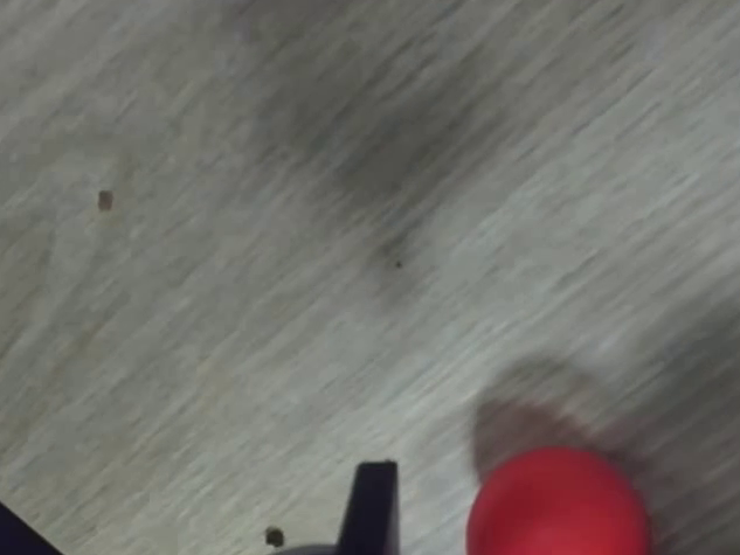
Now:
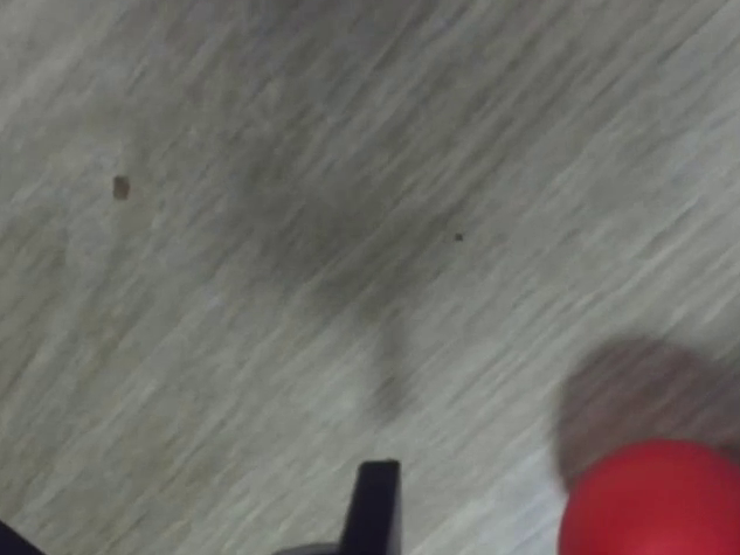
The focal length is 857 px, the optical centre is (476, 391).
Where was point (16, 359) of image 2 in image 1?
[0, 341]
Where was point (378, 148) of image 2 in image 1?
[332, 186]
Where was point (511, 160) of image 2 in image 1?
[445, 205]
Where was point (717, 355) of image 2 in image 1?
[609, 378]
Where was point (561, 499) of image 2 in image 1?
[474, 491]
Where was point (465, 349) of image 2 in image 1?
[399, 359]
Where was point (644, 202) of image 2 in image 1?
[555, 248]
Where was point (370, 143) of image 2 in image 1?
[326, 180]
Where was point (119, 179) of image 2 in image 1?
[104, 193]
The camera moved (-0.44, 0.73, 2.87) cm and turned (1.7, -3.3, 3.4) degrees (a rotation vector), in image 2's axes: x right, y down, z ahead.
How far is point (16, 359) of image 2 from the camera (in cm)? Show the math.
Same point in image 1: (0, 341)
Lens distortion: small
Corrected for the turn = (0, 341) rotated by (-1.7, 3.3, -3.4) degrees = (62, 394)
Parallax in x = 62 − 16 = 46 px
Pixels from centre = 62 − 476 = -414 px
Depth = (focal length × move right − pixels from centre × move ahead) ÷ parallax = (857 × (-0.44) − (-414) × 2.87) ÷ 46 = (-377.08 − (-1188.18)) ÷ 46 = 811.1 ÷ 46 = 17.6 cm
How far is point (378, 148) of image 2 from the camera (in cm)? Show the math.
Same point in image 1: (332, 186)
Lens distortion: small
Corrected for the turn = (332, 186) rotated by (-1.7, 3.3, -3.4) degrees = (372, 222)
Parallax in y = 222 − 148 = 74 px
Pixels from centre = 222 − 391 = -169 px
Depth = (focal length × move down − pixels from centre × move ahead) ÷ parallax = (857 × 0.73 − (-169) × 2.87) ÷ 74 = (625.61 − (-485.03)) ÷ 74 = 1110.64 ÷ 74 = 15.0 cm
